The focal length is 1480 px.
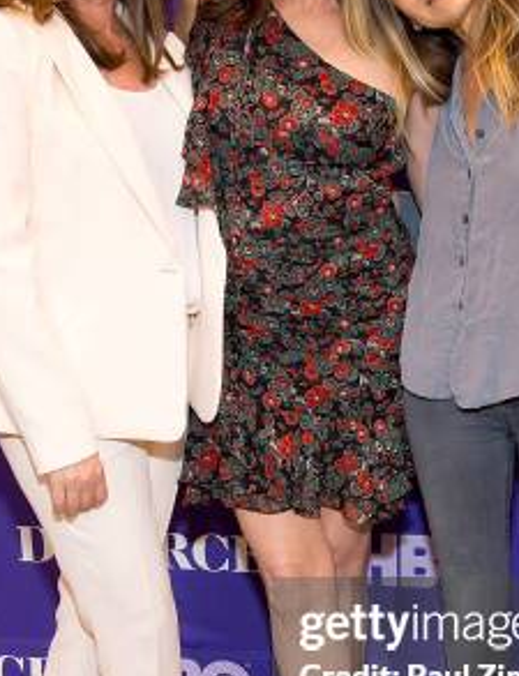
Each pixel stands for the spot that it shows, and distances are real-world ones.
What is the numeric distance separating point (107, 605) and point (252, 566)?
69cm

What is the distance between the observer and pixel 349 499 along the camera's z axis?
96.5 inches

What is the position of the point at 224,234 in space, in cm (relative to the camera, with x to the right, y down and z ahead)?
(-5, -17, 238)

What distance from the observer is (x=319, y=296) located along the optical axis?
2383mm

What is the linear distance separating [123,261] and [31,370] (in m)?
0.22

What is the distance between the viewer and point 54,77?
2207mm

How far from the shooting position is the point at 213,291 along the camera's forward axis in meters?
2.38

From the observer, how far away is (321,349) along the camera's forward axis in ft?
7.91

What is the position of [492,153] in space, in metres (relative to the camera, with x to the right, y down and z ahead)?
(0.35, -0.27, 2.20)

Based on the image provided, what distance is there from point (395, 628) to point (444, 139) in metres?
1.11

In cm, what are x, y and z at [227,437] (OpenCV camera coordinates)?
(-5, 16, 245)

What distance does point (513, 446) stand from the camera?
238 centimetres

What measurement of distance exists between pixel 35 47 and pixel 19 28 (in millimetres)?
35

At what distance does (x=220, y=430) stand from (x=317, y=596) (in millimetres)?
334

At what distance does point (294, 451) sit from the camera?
243 cm

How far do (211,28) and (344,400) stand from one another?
639 mm

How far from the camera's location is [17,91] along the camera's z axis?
215 cm

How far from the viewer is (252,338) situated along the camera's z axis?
2409 mm
